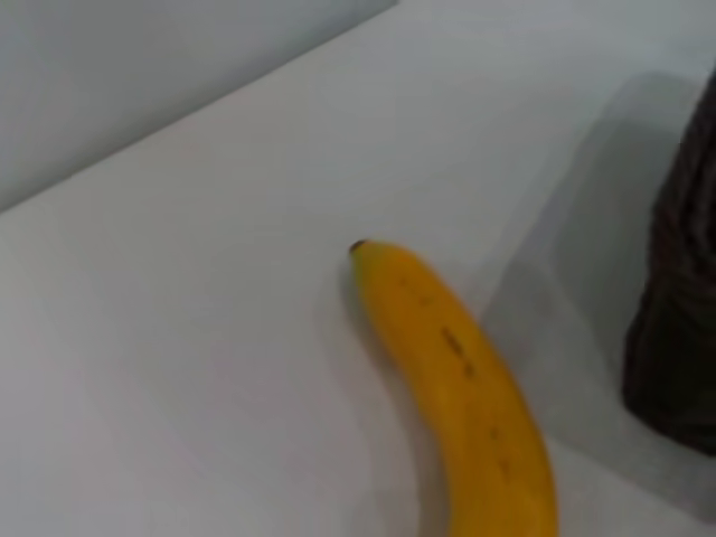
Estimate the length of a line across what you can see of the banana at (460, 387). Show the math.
True size ≈ 3.7 cm
Opposite edges: (417, 404), (507, 370)
Apparent size = sqrt((507 - 417)^2 + (404 - 370)^2) = 96 px
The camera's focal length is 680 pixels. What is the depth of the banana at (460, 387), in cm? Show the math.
Distance from the camera = focal length * true size / apparent size = 680 * 3.7 / 96 = 26.2 cm
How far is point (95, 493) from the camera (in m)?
0.254
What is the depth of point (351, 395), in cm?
28.9
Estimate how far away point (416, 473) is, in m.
0.269
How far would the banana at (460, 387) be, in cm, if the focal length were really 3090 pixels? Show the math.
Distance from the camera = focal length * true size / apparent size = 3090 * 3.7 / 96 = 119.1 cm
